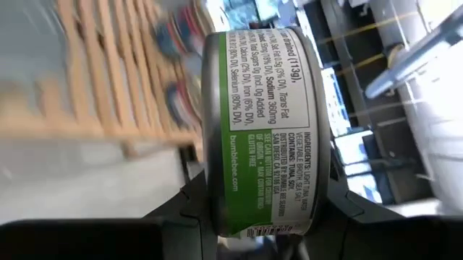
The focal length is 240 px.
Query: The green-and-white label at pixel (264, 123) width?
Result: 26 mm.
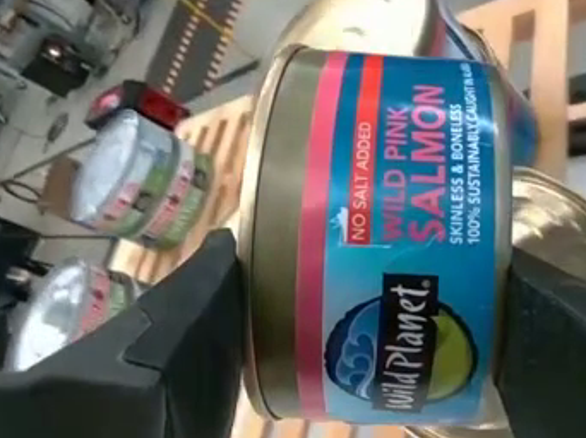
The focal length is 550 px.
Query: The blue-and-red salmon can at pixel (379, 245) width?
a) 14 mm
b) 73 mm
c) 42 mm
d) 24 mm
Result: c)
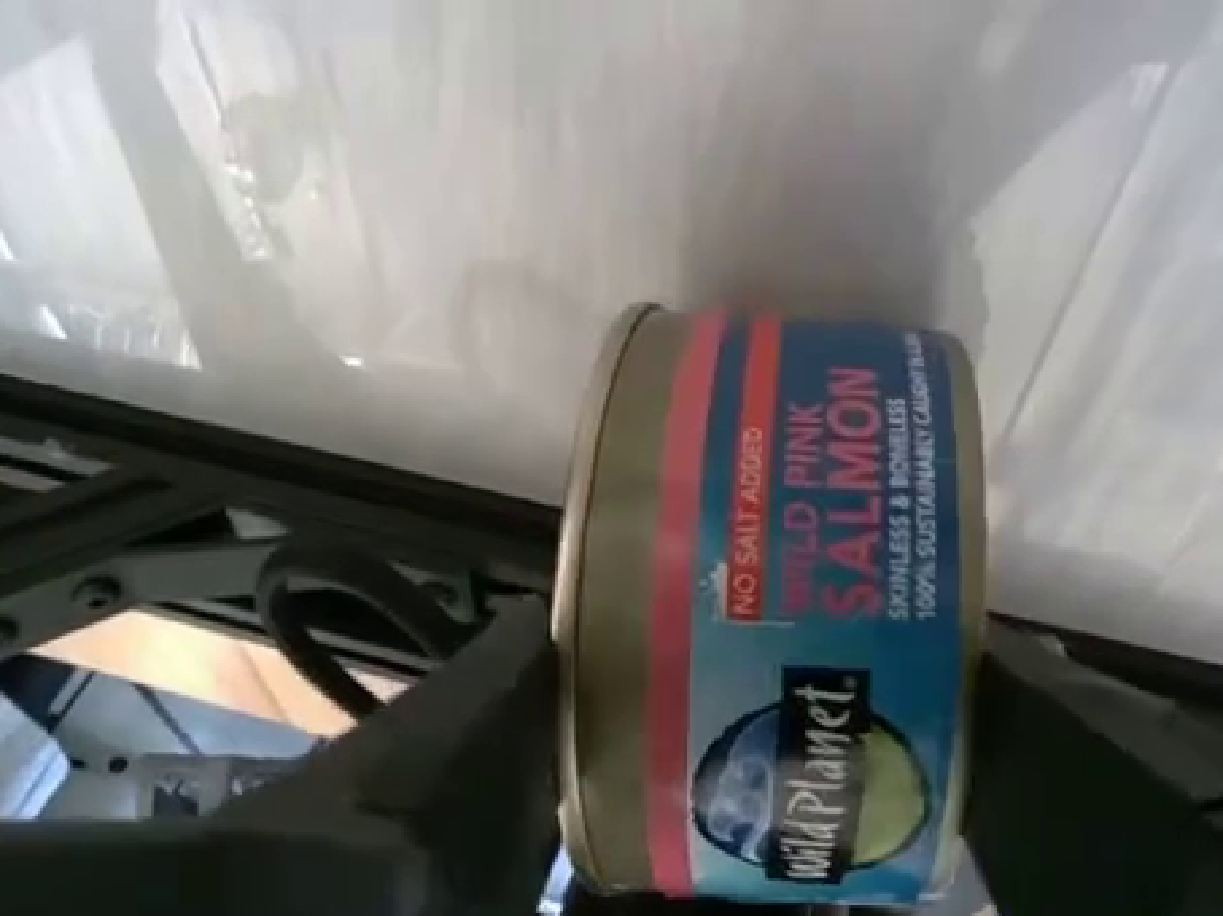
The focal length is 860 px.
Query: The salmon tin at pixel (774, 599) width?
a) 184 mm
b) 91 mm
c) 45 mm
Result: c)
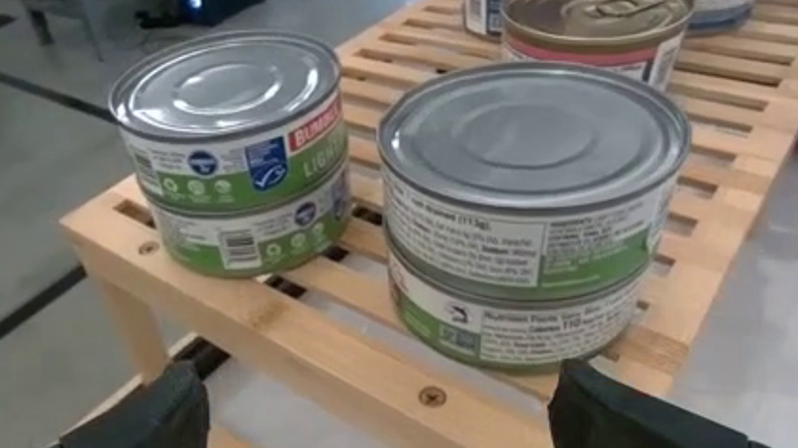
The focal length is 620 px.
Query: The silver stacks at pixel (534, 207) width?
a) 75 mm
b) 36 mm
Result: a)
